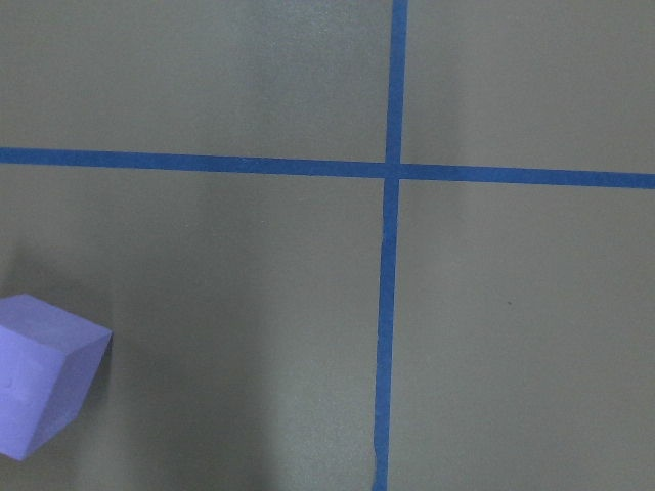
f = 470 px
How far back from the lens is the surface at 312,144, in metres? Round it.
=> Its depth is about 0.31 metres.
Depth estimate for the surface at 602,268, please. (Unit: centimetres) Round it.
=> About 31 centimetres from the camera.
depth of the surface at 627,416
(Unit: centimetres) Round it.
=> Somewhere near 32 centimetres.
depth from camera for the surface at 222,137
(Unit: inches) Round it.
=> The surface at 222,137 sits about 12 inches away.
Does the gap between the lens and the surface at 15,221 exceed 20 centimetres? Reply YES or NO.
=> YES
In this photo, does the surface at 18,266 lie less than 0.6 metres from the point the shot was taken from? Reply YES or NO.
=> YES
